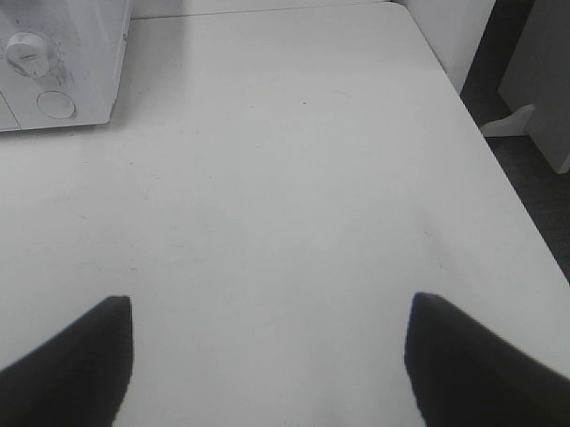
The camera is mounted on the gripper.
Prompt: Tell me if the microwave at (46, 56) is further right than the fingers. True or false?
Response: False

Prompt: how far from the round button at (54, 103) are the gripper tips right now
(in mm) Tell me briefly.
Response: Close to 437 millimeters.

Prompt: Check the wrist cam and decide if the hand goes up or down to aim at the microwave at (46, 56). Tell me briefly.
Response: Go up to aim at the microwave at (46, 56).

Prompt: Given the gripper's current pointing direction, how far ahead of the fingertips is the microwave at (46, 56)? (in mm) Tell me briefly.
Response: I'd say 345 millimeters.

